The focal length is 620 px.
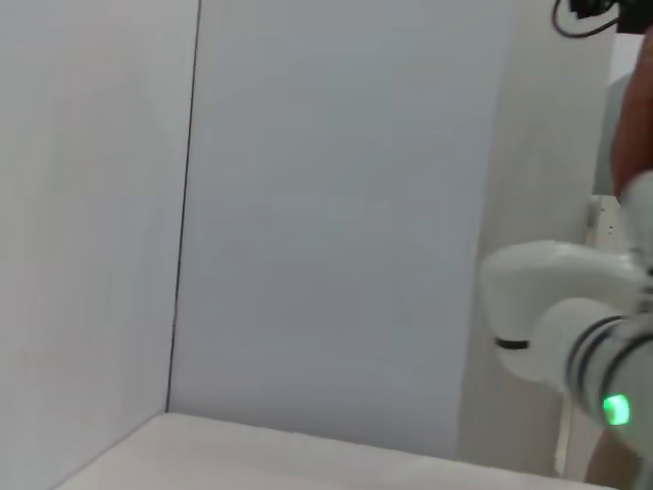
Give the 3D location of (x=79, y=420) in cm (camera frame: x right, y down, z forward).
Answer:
(-24.1, 17.3, 62.8)

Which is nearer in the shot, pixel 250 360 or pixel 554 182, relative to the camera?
pixel 250 360

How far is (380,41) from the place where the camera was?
776 mm

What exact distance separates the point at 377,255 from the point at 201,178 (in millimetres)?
249

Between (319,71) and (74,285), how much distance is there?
39.7 cm

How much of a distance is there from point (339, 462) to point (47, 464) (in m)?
0.31

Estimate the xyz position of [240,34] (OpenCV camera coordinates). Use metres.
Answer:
(-0.101, -0.272, 0.796)

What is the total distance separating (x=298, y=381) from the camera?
0.81 m

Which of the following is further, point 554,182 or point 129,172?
point 554,182

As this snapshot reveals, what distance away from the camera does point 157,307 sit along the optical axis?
0.78 metres

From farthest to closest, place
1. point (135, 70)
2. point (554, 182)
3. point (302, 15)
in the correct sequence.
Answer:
point (554, 182) > point (302, 15) > point (135, 70)

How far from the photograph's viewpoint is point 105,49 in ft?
1.95

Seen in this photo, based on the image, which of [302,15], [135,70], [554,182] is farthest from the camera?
[554,182]

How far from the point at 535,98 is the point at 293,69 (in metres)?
0.36

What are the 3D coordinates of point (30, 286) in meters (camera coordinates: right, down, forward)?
(-0.243, 0.032, 0.526)

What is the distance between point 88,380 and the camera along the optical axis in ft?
2.08

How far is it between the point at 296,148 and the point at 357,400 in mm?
333

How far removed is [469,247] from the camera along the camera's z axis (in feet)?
2.54

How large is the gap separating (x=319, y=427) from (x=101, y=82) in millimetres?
489

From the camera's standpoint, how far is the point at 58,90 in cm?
53.2

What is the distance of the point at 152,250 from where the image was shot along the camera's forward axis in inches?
29.31

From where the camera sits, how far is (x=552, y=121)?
1.04m
